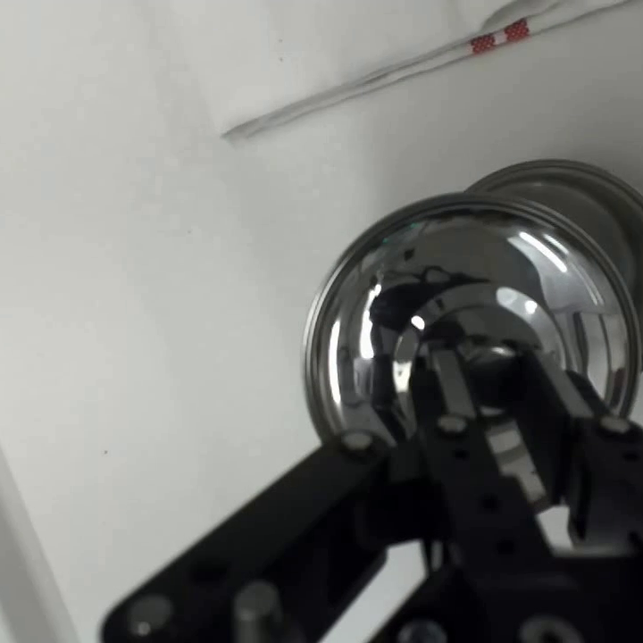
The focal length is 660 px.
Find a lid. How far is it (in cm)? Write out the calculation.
Location: (474, 273)
Edges: (306, 330), (626, 294)
Span in pixels = √((626 - 306)² + (330 - 294)²) = 322 px
Physical span ≈ 9.2 cm
Depth = focal length × physical span / span in pixels = 660 × 9.2 / 322 = 18.9 cm
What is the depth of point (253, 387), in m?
0.315
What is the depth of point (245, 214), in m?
0.299
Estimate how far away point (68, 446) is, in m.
0.334
